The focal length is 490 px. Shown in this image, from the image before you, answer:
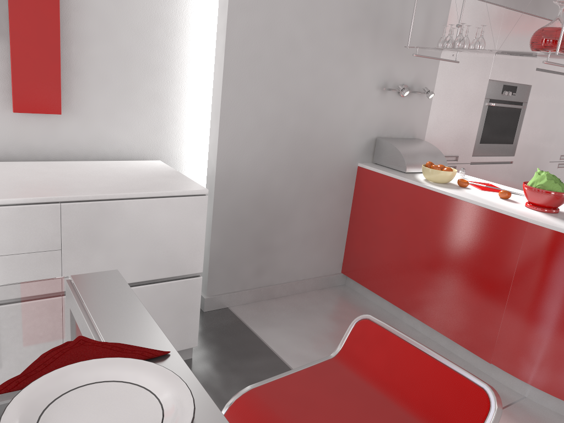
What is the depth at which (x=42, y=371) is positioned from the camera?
0.65m

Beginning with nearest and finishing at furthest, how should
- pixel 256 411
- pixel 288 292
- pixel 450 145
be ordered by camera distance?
1. pixel 256 411
2. pixel 288 292
3. pixel 450 145

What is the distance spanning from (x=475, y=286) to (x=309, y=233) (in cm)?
107

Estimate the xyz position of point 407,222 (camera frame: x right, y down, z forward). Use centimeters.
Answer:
(75, 7, 292)

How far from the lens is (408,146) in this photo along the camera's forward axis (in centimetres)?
319

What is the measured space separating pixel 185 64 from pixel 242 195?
0.78m

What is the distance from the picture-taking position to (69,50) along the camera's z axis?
2.29 meters

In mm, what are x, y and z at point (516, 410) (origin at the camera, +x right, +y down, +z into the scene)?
(1111, 942, 2316)

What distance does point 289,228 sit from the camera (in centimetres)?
308

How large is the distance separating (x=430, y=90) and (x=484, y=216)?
127 centimetres

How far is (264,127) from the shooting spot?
276cm

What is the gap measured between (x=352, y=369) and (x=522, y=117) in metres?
3.66

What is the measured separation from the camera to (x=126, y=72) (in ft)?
8.09

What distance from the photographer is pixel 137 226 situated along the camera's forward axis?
2.01m

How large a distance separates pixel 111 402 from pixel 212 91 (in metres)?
2.33

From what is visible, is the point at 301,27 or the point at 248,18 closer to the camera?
the point at 248,18

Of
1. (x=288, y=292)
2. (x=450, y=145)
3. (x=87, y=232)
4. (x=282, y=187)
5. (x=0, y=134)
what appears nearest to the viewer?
(x=87, y=232)

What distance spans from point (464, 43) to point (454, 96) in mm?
891

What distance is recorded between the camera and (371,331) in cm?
121

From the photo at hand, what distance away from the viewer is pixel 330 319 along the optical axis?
2965mm

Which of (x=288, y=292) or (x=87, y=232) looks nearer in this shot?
(x=87, y=232)

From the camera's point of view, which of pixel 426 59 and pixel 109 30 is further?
pixel 426 59

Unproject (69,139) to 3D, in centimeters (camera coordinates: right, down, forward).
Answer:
(-105, -35, 241)
